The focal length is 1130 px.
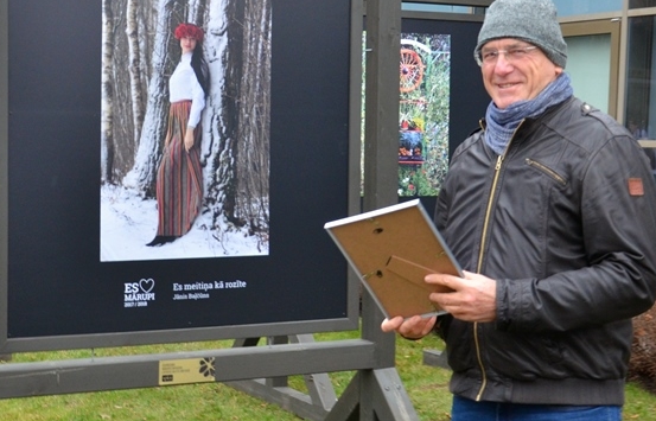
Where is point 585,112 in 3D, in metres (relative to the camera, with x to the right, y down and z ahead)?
(0.67, -0.26, 3.02)

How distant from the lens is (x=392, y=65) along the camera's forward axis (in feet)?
15.0

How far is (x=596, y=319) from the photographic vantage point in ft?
9.42

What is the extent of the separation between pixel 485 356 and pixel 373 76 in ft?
6.00

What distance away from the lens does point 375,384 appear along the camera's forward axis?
4585 millimetres

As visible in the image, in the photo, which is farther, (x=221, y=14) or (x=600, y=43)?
(x=600, y=43)

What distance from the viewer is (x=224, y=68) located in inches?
167

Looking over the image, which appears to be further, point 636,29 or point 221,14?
point 636,29

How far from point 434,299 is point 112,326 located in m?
1.56

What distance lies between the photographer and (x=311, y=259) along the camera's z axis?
14.7 feet

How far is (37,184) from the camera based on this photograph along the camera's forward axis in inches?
153

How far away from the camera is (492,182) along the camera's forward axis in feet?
10.1

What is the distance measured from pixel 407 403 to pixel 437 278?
1.72m

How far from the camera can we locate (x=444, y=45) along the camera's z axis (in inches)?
326

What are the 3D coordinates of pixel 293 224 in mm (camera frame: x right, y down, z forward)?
(-135, 55, 4436)

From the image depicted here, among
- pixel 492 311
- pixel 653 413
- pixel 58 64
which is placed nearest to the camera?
pixel 492 311

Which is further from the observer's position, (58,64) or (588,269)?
(58,64)

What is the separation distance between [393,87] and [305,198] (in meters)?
0.59

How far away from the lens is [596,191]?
2.87 m

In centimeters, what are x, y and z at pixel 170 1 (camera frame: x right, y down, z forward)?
(-58, -77, 412)

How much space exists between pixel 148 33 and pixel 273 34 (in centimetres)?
53

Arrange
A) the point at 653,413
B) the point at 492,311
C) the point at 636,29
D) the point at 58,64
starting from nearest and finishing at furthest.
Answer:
the point at 492,311 → the point at 58,64 → the point at 653,413 → the point at 636,29

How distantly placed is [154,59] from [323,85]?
2.36 feet
